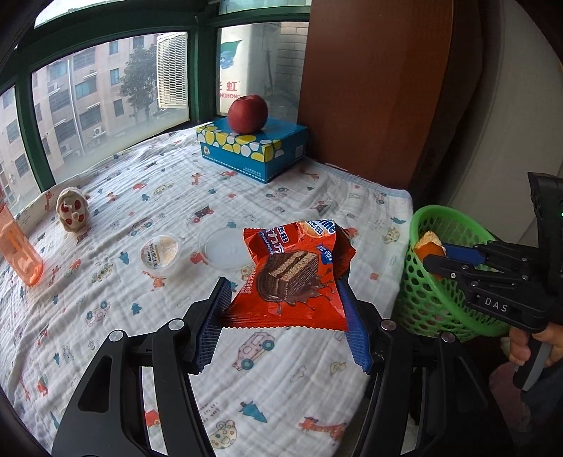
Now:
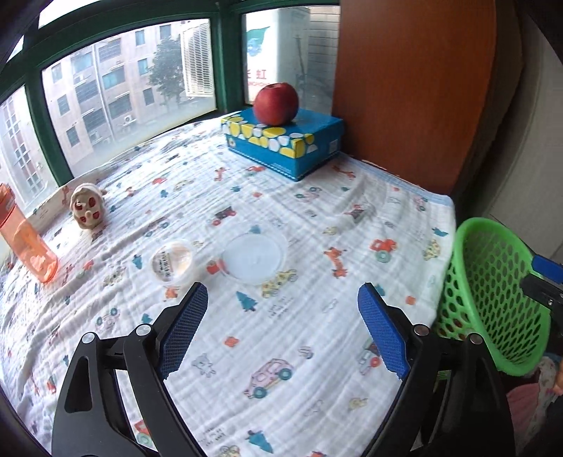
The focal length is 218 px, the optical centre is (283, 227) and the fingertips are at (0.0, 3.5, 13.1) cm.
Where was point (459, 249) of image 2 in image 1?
[415, 232]
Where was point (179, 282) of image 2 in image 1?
[165, 271]
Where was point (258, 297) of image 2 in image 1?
[238, 280]
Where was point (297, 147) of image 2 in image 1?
[267, 152]
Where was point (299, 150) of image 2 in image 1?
[268, 154]
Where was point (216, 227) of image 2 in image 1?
[196, 224]
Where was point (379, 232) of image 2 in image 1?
[342, 222]
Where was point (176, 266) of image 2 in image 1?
[163, 256]
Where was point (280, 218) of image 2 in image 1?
[253, 214]
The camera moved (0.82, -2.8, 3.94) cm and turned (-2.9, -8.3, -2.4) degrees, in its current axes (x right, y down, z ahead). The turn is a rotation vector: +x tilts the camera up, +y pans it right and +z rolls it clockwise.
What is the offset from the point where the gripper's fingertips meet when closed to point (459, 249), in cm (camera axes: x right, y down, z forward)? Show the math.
Same point in image 1: (415, 232)
Lens distortion: too large to triangulate
Estimated depth ~ 20.6 cm
Right of the camera ~ 22.1 cm
Down from the camera ~ 2.8 cm
Offset = (right, down, depth) - fingertips = (22.1, 2.8, 20.6) - (0.0, 3.5, 13.1) = (22.1, -0.7, 7.5) cm
Between the fingers? no
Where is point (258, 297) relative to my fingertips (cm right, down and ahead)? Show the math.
Same point in image 1: (238, 280)
Lens distortion: small
Corrected for the turn = (238, 280) rotated by (2.9, 8.3, 2.4) degrees = (269, 266)
Shift in y = 266 - 297 = -31 px
Pixels from centre = 266 - 227 = 39 px
Depth = (focal length * move down - pixels from centre * move ahead) / shift = (218 * (-2.8) - 39 * 3.94) / (-31) = (-610.4 - 153.66) / (-31) = -764.06 / (-31) = 24.6 cm
Right of the camera ~ -2.9 cm
Down from the camera ~ 8.3 cm
Offset = (right, down, depth) - fingertips = (-2.9, 8.3, 24.6) - (0.0, 3.5, 13.1) = (-2.9, 4.8, 11.5) cm
Between the fingers? no
